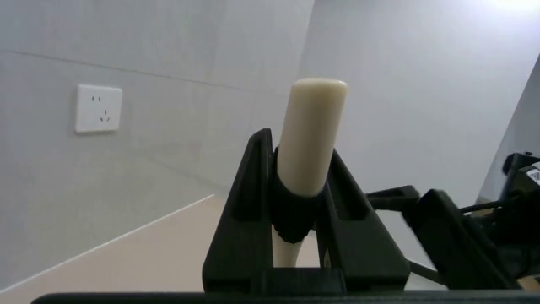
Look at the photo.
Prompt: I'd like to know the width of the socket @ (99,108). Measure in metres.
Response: 0.09 metres

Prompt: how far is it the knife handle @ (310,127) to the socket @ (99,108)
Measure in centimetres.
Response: 58 centimetres

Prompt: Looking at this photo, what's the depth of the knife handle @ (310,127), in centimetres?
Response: 7 centimetres

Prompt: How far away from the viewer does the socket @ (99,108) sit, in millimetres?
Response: 528 millimetres

